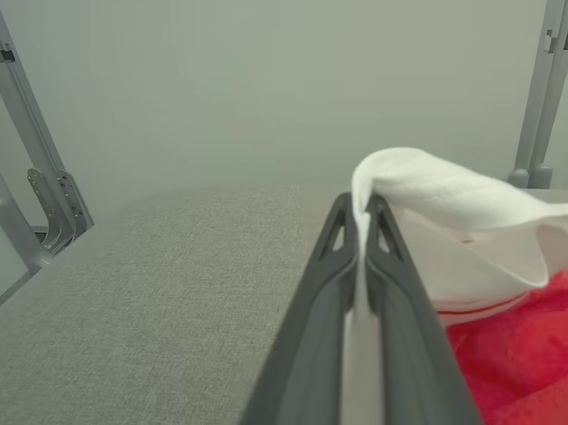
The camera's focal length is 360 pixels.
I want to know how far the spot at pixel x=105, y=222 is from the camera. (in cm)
44.8cm
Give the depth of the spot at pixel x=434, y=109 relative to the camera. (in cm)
60.5cm
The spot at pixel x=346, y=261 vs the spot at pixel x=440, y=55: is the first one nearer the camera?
Yes
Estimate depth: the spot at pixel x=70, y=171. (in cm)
86.1cm
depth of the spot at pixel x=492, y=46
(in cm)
52.7cm
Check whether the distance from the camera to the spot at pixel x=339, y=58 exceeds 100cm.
No
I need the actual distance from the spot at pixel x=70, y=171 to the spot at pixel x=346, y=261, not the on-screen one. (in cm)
92.0cm
